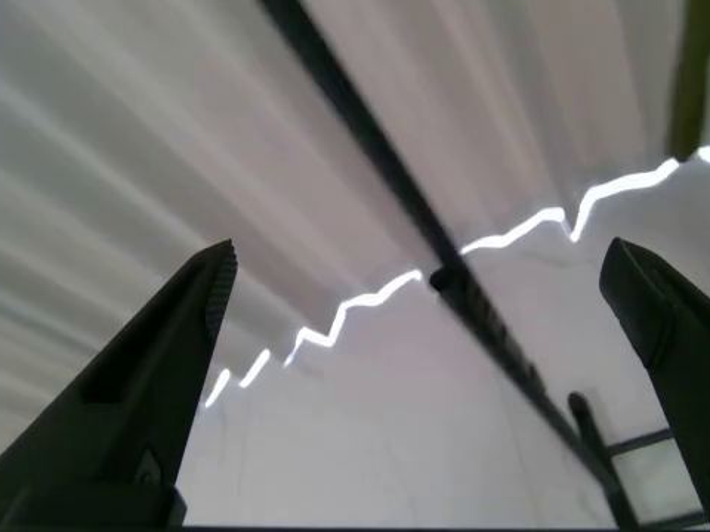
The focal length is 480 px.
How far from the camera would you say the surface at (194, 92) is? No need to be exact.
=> about 97 centimetres
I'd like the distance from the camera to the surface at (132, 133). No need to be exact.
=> about 104 centimetres
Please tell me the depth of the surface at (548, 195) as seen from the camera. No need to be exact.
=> about 122 centimetres
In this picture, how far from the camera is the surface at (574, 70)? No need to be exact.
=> about 100 centimetres
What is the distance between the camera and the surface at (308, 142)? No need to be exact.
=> about 106 centimetres
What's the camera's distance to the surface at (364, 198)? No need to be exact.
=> about 117 centimetres
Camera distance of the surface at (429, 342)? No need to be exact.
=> about 128 centimetres
